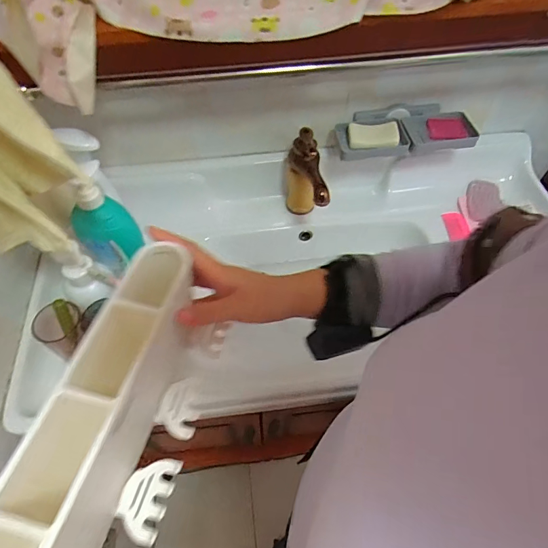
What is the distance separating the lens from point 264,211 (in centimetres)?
85.5

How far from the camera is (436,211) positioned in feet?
2.775

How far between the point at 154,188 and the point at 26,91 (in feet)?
0.896

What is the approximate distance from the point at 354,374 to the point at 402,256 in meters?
0.253

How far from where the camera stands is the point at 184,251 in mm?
375

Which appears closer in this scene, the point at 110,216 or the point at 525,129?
the point at 110,216

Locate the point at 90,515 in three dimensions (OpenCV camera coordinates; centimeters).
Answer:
(-15.0, 19.8, 32.1)

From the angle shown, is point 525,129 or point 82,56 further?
point 525,129

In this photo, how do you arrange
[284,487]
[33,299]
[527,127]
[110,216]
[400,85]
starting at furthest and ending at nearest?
[284,487] > [527,127] > [400,85] > [33,299] > [110,216]

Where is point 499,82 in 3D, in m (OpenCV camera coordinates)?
(0.420, -0.357, 0.727)

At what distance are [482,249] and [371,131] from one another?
0.435 metres

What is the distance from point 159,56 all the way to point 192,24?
2.79 inches

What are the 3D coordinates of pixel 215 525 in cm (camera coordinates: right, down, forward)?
(-17.6, 75.5, 117.5)

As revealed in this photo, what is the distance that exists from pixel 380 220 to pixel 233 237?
316 millimetres

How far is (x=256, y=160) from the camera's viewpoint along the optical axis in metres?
0.811

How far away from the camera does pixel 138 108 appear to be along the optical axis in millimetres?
717

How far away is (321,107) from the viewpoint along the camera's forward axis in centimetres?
72.6

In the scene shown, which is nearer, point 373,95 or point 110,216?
point 110,216

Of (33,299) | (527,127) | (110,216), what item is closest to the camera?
(110,216)

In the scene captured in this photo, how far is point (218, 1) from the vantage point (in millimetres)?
513

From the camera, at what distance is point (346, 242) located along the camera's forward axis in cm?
87.0

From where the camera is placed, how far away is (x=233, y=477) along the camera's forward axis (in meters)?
1.193

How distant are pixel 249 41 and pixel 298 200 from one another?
13.98 inches
